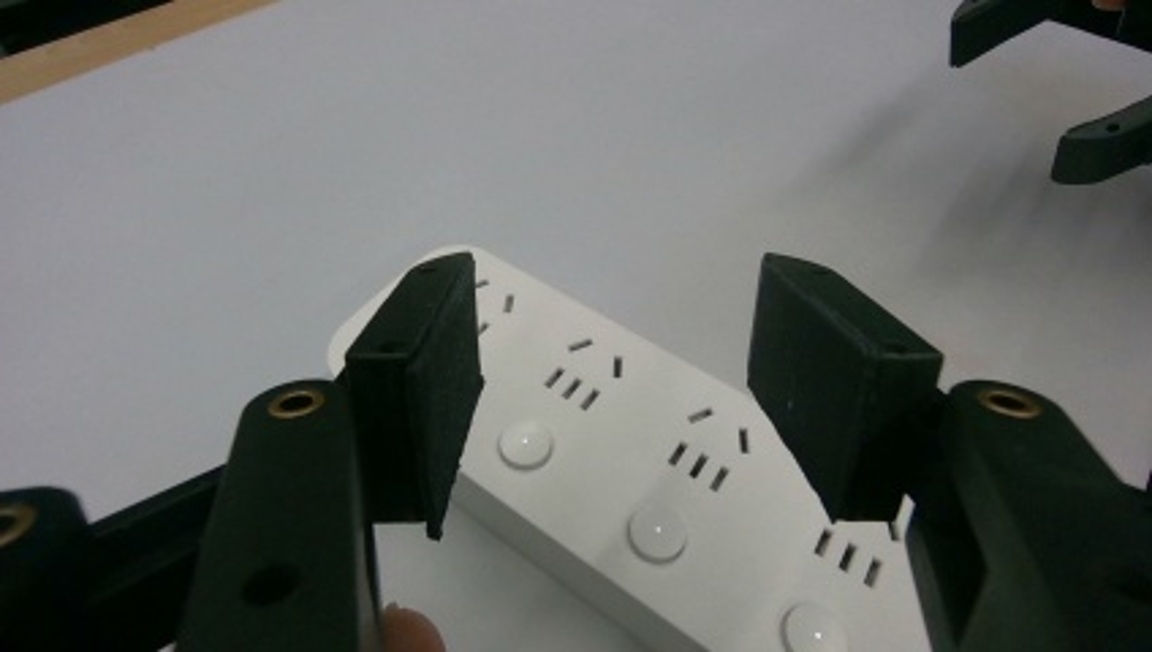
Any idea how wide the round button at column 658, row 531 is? The round button at column 658, row 531: about 0.015 meters.
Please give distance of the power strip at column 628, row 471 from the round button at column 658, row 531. 0.018 meters or so.
